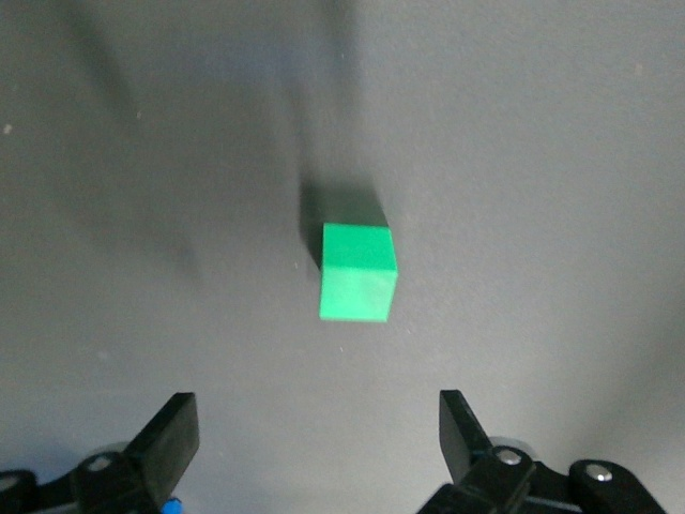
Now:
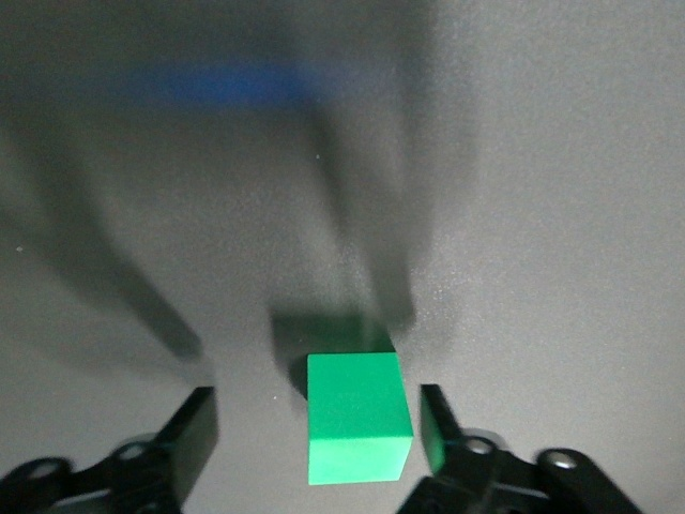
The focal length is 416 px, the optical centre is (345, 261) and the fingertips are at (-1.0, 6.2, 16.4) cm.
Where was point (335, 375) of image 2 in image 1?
[344, 235]
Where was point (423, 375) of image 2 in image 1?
[408, 250]
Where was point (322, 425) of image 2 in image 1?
[332, 260]
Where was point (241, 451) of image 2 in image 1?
[261, 306]
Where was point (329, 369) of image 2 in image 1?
[339, 232]
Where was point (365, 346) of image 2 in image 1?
[367, 220]
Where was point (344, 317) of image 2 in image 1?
[352, 190]
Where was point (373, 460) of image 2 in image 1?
[368, 295]
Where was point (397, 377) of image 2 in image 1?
[389, 241]
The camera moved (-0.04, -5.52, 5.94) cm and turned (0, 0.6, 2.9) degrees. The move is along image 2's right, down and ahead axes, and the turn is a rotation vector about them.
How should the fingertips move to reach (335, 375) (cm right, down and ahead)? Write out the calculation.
Match in image 1: (344, 235)
Lens distortion: small
With the camera's turn undone = (344, 235) rotated by (0, -0.6, -2.9) degrees = (338, 235)
Disparity in y = 235 - 375 = -140 px
Pixels from centre = 235 - 261 = -26 px
Depth = (focal length * move down - pixels from centre * move ahead) / disparity = (416 * (-5.52) - (-26) * 5.94) / (-140) = (-2296.32 - (-154.44)) / (-140) = -2141.88 / (-140) = 15.3 cm
Right of the camera = (x - centre x) * depth / focal length = (335 - 345) * 15.3 / 416 = -0.4 cm
Down from the camera = (y - centre y) * depth / focal length = (375 - 261) * 15.3 / 416 = 4.2 cm
Offset = (right, down, depth) - fingertips = (-0.4, 4.2, 15.3) - (-1.0, 6.2, 16.4) = (0.6, -2.0, -1.1) cm
Between the fingers? no
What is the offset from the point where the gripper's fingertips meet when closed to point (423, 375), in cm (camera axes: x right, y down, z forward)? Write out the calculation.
Match in image 1: (408, 250)
Lens distortion: small
With the camera's turn undone = (408, 250) rotated by (0, -0.6, -2.9) degrees = (403, 247)
Disparity in y = 247 - 375 = -128 px
Pixels from centre = 247 - 261 = -14 px
Depth = (focal length * move down - pixels from centre * move ahead) / disparity = (416 * (-5.52) - (-14) * 5.94) / (-128) = (-2296.32 - (-83.16)) / (-128) = -2213.16 / (-128) = 17.3 cm
Right of the camera = (x - centre x) * depth / focal length = (423 - 345) * 17.3 / 416 = 3.2 cm
Down from the camera = (y - centre y) * depth / focal length = (375 - 261) * 17.3 / 416 = 4.7 cm
Offset = (right, down, depth) - fingertips = (3.2, 4.7, 17.3) - (-1.0, 6.2, 16.4) = (4.2, -1.5, 0.9) cm
Between the fingers? maybe
